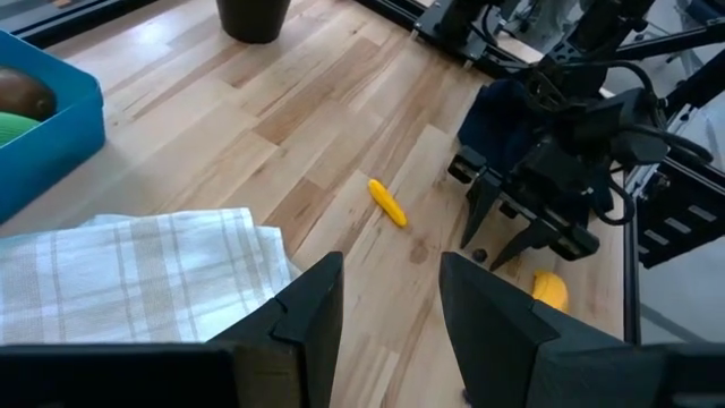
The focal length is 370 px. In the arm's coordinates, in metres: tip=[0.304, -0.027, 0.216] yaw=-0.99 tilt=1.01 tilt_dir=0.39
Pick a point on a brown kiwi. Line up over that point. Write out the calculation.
Brown kiwi: pixel (28, 101)
Where the gripper would land: (295, 397)
Gap right in the picture ~ -0.267 m
Gap up in the picture ~ 0.217 m
Picture right, in the arm's axes = (cos(yaw), sin(yaw)) = (cos(-0.99), sin(-0.99)) = (0.549, -0.836)
Picture up, in the arm's axes = (-sin(yaw), cos(yaw)) = (0.836, 0.549)
Move = gap right * picture right + gap up * picture up = -0.267 * (0.549, -0.836) + 0.217 * (0.836, 0.549) = (0.035, 0.342) m
Goal = tip + move = (0.304, -0.027) + (0.035, 0.342) = (0.339, 0.315) m
Distance to move = sqrt(0.035**2 + 0.342**2) = 0.344 m
Already lined up (within 0.02 m)? 0.344 >= 0.02, so no
